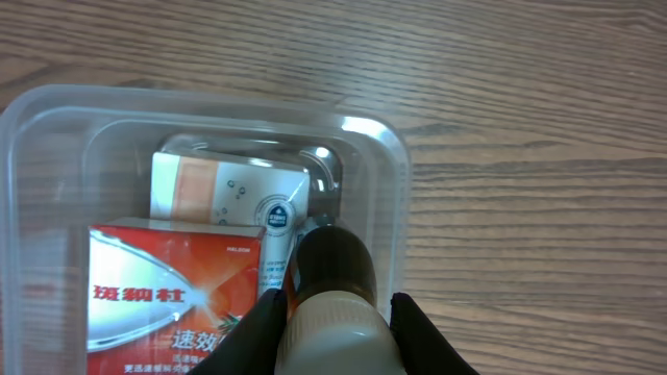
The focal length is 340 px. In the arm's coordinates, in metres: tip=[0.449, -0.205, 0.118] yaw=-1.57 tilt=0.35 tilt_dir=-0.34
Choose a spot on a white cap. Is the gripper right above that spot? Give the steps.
White cap: at (337, 342)
Where the gripper would land: (332, 308)
Offset right in the picture ~ -0.001 m
Offset up in the picture ~ 0.005 m (as if seen from straight overhead; perspective puts the point's pixel below the landing spot)
Picture right, in the arm's axes = (cos(yaw), sin(yaw)) = (cos(-1.57), sin(-1.57)) = (0.001, -1.000)
Picture up, in the arm's axes = (-sin(yaw), cos(yaw)) = (1.000, 0.001)
Move = offset right * picture right + offset up * picture up = -0.001 * (0.001, -1.000) + 0.005 * (1.000, 0.001) = (0.005, 0.001) m
Target = tip + move = (0.449, -0.205) + (0.005, 0.001) = (0.454, -0.204) m
Distance to move = sqrt(0.005**2 + 0.001**2) = 0.005 m
Lined up (within 0.02 m)? 0.005 < 0.02, so yes
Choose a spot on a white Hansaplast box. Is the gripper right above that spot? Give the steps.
White Hansaplast box: at (214, 188)
Where the gripper would land: (332, 308)
Offset right in the picture ~ -0.049 m
Offset up in the picture ~ 0.025 m
Picture right, in the arm's axes = (cos(yaw), sin(yaw)) = (cos(-1.57), sin(-1.57)) = (0.001, -1.000)
Picture up, in the arm's axes = (-sin(yaw), cos(yaw)) = (1.000, 0.001)
Move = offset right * picture right + offset up * picture up = -0.049 * (0.001, -1.000) + 0.025 * (1.000, 0.001) = (0.025, 0.049) m
Target = tip + move = (0.449, -0.205) + (0.025, 0.049) = (0.474, -0.156) m
Distance to move = sqrt(0.025**2 + 0.049**2) = 0.055 m
Lined up (within 0.02 m)? 0.055 >= 0.02, so no
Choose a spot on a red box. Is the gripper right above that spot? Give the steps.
Red box: at (172, 282)
Where the gripper would land: (332, 308)
Offset right in the picture ~ -0.062 m
Offset up in the picture ~ -0.013 m (as if seen from straight overhead; perspective puts the point's pixel above the landing spot)
Picture right, in the arm's axes = (cos(yaw), sin(yaw)) = (cos(-1.57), sin(-1.57)) = (0.001, -1.000)
Picture up, in the arm's axes = (-sin(yaw), cos(yaw)) = (1.000, 0.001)
Move = offset right * picture right + offset up * picture up = -0.062 * (0.001, -1.000) + (-0.013) * (1.000, 0.001) = (-0.013, 0.062) m
Target = tip + move = (0.449, -0.205) + (-0.013, 0.062) = (0.436, -0.143) m
Distance to move = sqrt((-0.013)**2 + 0.062**2) = 0.063 m
Lined up (within 0.02 m)? 0.063 >= 0.02, so no
